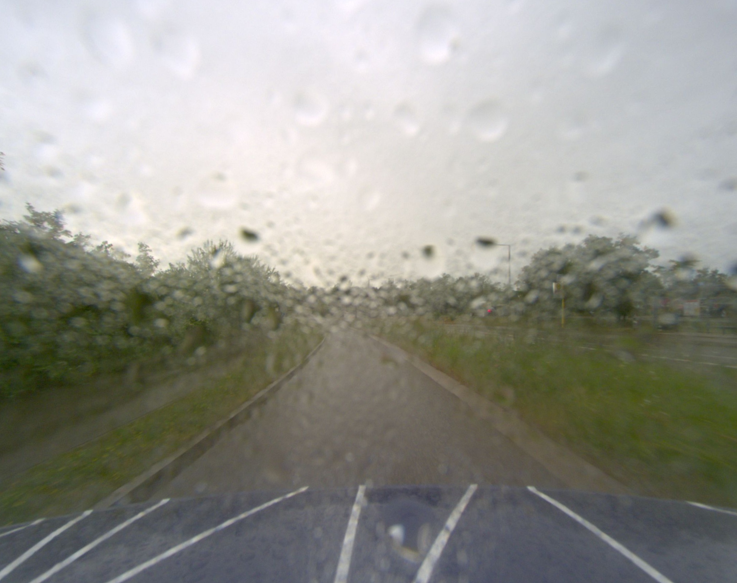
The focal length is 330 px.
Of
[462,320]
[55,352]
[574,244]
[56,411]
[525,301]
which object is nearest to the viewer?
[56,411]

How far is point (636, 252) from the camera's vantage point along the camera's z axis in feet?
71.6

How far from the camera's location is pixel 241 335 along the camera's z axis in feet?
72.5

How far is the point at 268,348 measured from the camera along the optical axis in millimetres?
12029

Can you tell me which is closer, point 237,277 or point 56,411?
point 56,411

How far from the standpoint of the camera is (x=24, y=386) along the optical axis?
6518mm

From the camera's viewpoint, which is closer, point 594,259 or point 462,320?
point 594,259

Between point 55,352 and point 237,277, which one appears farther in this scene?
point 237,277

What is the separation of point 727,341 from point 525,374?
16.4 meters

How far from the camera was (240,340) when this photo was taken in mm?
19100

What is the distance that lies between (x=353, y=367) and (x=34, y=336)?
8284mm

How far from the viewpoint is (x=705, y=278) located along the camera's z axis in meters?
32.5

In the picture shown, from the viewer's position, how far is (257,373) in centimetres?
840

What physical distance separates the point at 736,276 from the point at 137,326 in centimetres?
4863

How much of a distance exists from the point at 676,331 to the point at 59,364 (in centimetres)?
2662

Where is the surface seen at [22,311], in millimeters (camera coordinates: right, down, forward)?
(-7349, 447, 6850)

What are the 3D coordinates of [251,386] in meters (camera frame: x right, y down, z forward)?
(-2.66, 2.15, 7.21)

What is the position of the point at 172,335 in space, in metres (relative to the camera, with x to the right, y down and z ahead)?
(-8.34, 1.89, 13.73)

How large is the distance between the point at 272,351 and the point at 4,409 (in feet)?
23.2

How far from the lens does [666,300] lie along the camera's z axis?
18.6 m

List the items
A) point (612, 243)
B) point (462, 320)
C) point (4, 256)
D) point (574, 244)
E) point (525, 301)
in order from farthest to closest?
point (574, 244) → point (462, 320) → point (525, 301) → point (612, 243) → point (4, 256)

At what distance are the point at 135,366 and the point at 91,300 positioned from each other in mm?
2340

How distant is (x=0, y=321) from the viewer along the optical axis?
20.1ft
